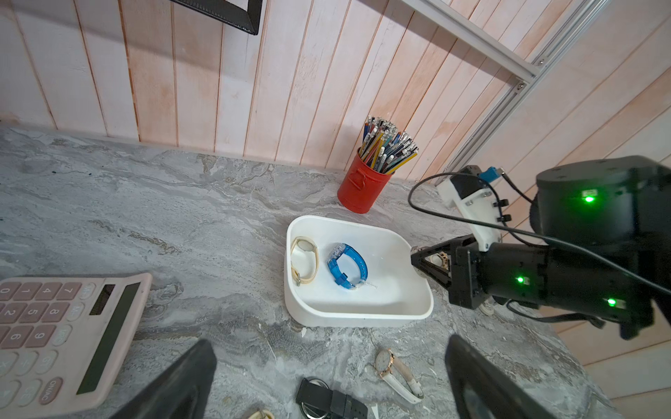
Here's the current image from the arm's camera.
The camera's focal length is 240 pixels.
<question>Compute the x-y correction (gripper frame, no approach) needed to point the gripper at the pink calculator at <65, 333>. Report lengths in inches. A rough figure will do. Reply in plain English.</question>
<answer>The in-plane displacement from the gripper axis to the pink calculator at <65, 333> amounts to 10 inches left and 4 inches down.</answer>
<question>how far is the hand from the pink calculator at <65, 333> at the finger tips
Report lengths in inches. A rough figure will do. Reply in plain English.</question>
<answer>The pink calculator at <65, 333> lies roughly 11 inches from the fingertips.</answer>
